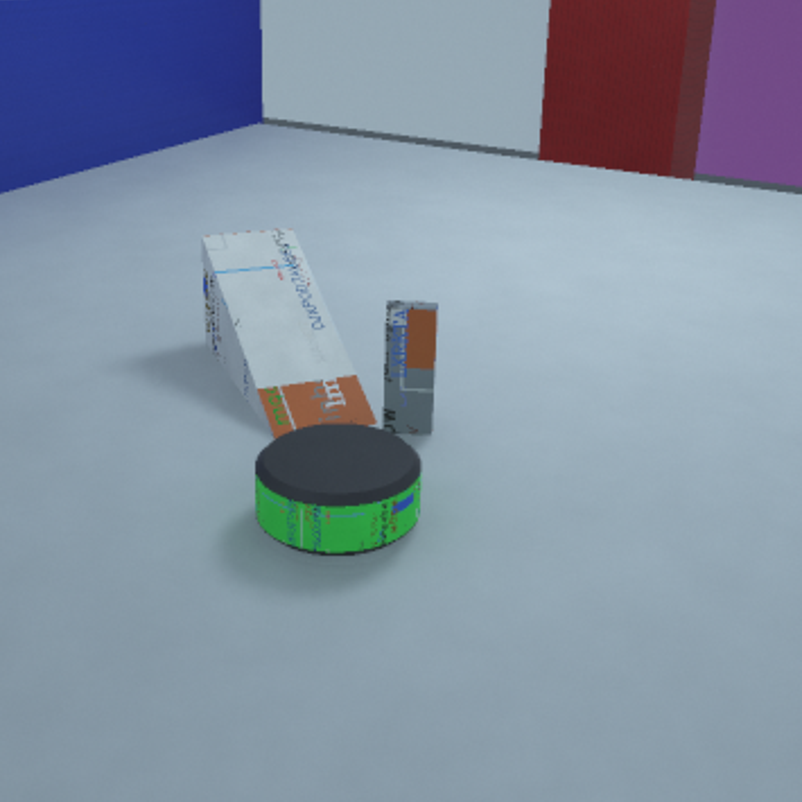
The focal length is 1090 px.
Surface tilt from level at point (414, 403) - 90°
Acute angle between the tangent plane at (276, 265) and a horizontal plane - 25°
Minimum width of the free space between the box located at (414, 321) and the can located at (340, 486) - 5.7cm
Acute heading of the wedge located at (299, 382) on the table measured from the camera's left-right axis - 67°
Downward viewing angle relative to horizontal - 25°
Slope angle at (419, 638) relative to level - 0°
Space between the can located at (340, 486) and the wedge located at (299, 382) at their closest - 5.2cm
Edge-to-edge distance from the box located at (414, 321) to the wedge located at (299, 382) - 0.4cm
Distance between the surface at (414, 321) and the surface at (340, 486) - 13.9cm
